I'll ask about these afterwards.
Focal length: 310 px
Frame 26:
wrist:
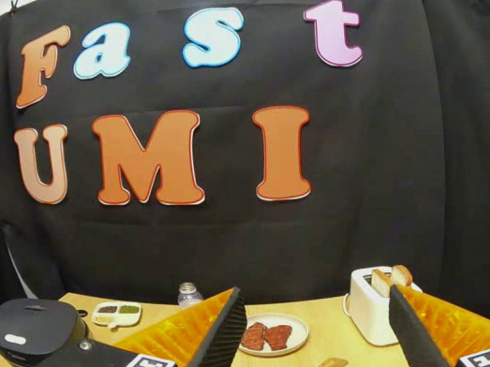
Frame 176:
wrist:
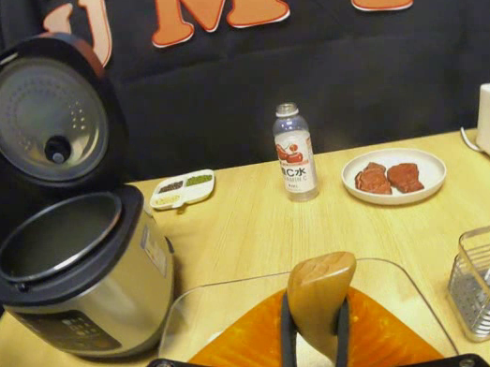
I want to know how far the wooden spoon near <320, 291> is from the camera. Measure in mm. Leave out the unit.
112

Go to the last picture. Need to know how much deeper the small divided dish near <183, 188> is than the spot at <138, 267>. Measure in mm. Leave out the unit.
440

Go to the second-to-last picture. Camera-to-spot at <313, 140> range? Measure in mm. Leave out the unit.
885

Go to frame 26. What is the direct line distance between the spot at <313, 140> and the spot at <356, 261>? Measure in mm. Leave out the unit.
480

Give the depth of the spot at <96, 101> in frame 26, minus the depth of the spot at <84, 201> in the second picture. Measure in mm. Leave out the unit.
501

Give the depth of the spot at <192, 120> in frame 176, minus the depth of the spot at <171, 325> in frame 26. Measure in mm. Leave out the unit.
690

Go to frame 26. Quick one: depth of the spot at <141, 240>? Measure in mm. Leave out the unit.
939

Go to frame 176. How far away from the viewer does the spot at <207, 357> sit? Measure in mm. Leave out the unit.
87

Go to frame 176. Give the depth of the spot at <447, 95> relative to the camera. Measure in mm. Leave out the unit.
636

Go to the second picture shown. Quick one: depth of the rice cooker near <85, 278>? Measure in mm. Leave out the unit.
238

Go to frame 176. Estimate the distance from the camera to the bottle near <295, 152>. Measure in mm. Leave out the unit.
515

